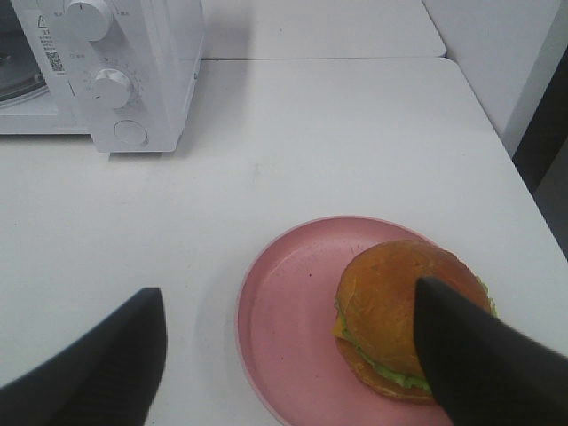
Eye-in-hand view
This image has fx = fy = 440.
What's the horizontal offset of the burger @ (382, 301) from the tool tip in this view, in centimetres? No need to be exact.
6 right
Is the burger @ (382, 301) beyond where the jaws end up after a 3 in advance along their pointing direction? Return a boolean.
True
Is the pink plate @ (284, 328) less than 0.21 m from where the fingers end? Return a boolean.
False
